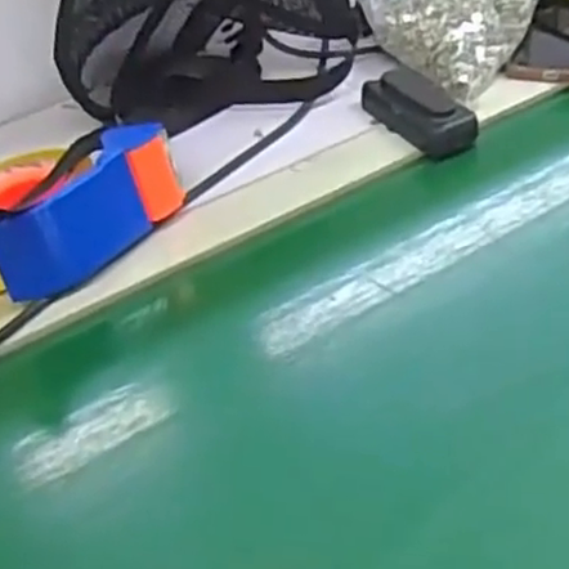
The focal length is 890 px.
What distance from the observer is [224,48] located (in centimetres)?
85.3

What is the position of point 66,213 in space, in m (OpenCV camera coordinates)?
(-0.142, -0.047, 0.589)

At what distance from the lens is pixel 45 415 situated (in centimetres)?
59.8

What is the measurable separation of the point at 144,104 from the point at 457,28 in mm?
271

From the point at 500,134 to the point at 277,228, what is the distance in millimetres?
212

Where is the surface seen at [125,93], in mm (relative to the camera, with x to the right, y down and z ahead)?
(-135, -163, 761)

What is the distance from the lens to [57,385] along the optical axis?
600 mm

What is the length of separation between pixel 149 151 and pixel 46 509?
248mm

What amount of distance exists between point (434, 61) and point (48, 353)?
1.292 feet

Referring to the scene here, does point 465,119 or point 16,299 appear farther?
point 465,119

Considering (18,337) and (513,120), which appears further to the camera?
(513,120)

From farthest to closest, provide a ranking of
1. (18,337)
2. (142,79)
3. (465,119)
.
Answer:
(142,79) > (465,119) > (18,337)

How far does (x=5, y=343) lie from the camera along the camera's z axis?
1.875ft

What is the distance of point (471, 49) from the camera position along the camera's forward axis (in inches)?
28.50

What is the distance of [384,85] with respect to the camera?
2.367 feet

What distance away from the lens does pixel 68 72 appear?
2.410 ft

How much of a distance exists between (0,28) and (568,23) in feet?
1.88

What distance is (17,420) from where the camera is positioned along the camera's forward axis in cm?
58.2

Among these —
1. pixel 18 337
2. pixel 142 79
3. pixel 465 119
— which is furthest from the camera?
pixel 142 79

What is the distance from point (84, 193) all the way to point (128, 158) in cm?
3.7

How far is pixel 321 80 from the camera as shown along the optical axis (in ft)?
2.62

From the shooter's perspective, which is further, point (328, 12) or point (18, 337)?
point (328, 12)

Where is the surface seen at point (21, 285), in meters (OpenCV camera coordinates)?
(-0.168, 0.000, 0.580)
